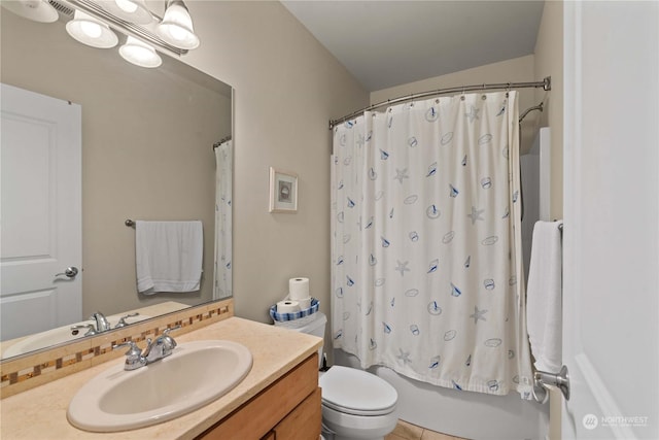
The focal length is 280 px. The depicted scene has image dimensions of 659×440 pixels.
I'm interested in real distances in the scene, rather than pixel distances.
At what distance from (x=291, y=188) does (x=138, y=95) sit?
0.94m

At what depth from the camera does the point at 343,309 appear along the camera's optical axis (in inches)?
85.4

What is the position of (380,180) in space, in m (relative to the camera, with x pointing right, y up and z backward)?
(0.35, 0.27, -1.96)

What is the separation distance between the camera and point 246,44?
60.7 inches

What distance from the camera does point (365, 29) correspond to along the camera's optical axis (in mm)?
1978

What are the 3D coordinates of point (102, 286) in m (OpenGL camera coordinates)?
(-0.79, -0.23, -0.99)

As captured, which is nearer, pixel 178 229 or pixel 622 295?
pixel 622 295

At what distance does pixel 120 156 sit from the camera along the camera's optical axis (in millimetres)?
1035

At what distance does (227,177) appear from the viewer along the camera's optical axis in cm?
142

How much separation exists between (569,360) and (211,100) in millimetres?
1573

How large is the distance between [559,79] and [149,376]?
2.04m

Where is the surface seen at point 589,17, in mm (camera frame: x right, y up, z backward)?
(487, 380, -530)

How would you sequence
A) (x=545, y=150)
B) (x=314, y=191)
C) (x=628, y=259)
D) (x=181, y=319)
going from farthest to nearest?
(x=314, y=191)
(x=545, y=150)
(x=181, y=319)
(x=628, y=259)

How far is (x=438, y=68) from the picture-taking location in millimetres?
2498

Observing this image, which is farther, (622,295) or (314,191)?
(314,191)

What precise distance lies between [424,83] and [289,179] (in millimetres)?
1795

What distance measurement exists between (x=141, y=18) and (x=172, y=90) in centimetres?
26

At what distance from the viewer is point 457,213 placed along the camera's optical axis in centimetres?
171

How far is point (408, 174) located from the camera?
1859mm

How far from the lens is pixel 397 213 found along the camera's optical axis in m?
1.88

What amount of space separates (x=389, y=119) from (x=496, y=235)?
998 mm

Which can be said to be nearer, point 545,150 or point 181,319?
point 181,319

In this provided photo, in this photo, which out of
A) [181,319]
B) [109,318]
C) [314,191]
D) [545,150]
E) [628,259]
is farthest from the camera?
[314,191]
